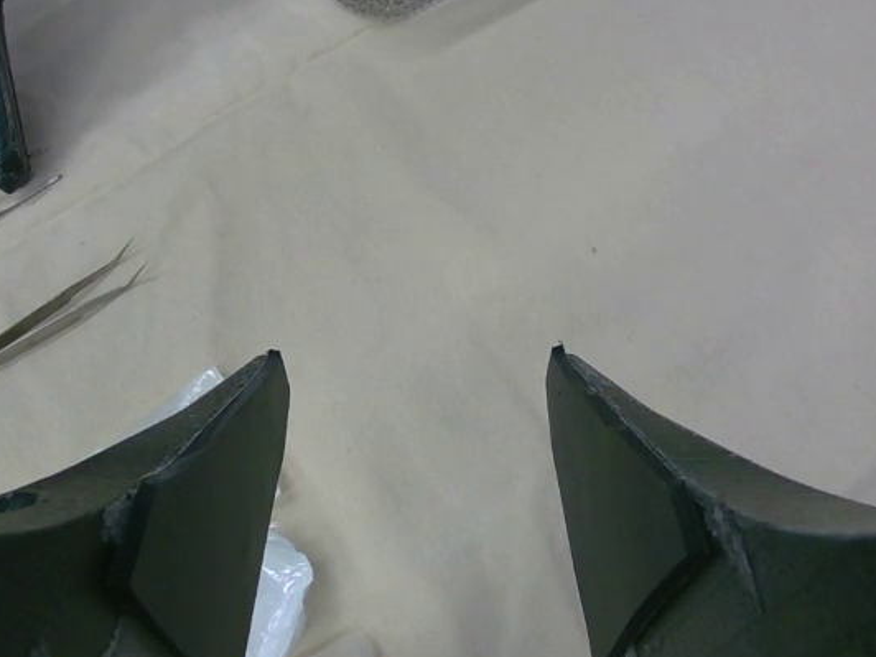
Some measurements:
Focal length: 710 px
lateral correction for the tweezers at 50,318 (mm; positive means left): 156
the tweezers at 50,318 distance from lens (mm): 299
